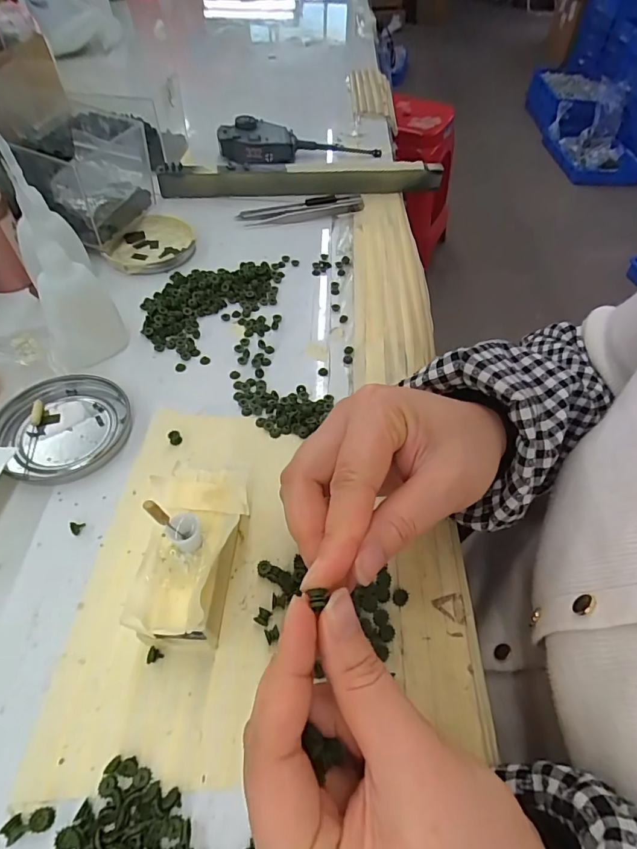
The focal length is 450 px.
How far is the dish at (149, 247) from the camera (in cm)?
40.4
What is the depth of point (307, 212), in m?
0.452
